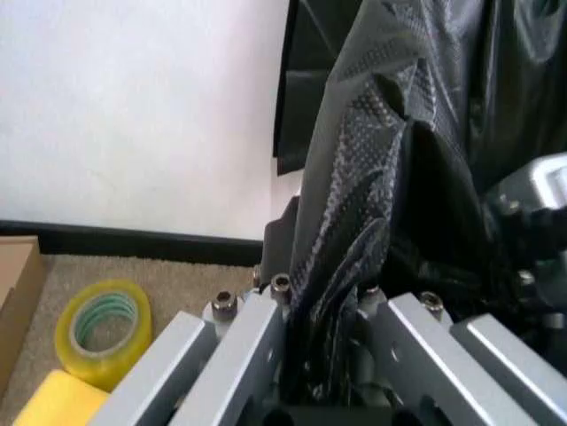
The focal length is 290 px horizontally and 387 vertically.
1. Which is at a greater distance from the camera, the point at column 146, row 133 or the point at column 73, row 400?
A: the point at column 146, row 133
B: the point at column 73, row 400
A
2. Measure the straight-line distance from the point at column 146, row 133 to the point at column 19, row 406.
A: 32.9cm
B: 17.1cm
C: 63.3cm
A
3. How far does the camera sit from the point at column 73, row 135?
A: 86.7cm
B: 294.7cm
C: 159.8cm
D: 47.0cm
D
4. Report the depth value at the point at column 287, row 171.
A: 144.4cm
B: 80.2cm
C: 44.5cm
C
